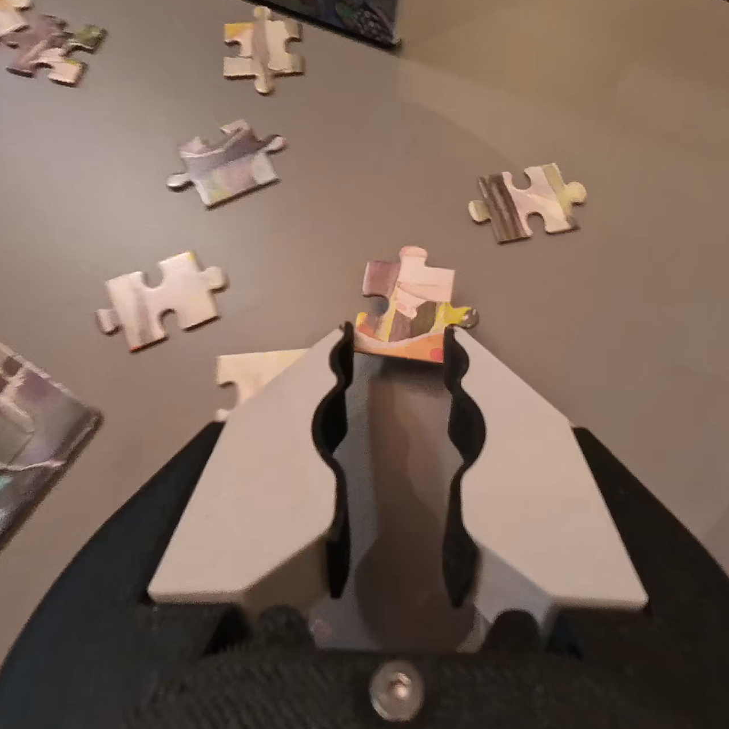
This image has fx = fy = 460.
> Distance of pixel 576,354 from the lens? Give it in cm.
about 16.4 cm
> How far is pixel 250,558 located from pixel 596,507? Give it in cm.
about 5.5 cm
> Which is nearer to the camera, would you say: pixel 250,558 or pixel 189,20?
pixel 250,558
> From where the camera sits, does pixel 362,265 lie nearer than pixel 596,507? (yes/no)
no
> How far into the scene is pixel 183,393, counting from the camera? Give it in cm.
about 16.9 cm
